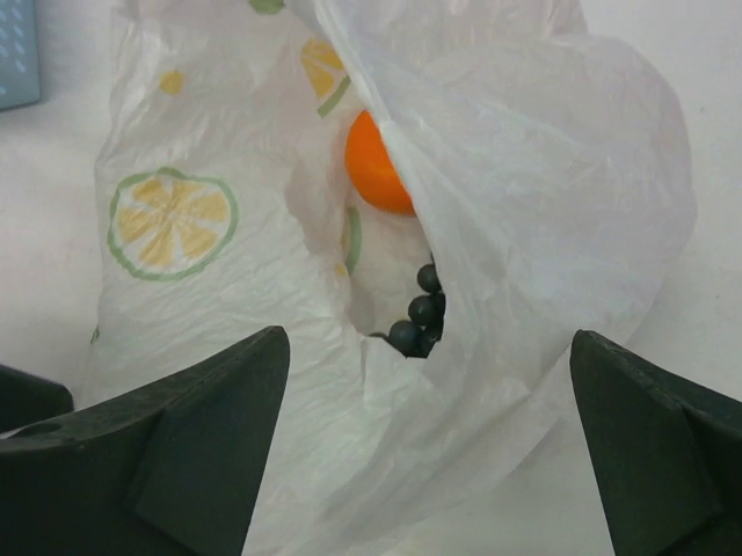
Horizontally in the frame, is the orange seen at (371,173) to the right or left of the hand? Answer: left
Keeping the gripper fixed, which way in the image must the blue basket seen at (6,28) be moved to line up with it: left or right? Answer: right
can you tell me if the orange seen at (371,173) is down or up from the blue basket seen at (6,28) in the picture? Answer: down
